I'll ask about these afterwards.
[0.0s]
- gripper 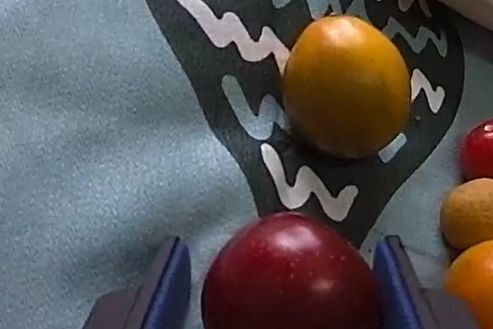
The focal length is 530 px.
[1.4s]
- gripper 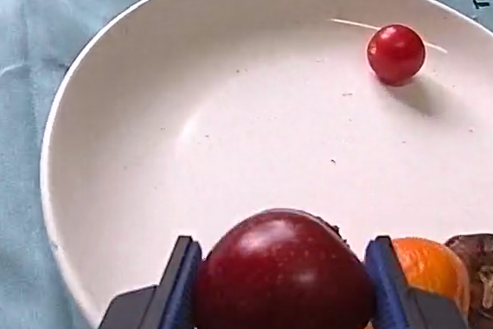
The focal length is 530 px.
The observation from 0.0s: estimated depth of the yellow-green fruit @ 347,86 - 14.3 cm.
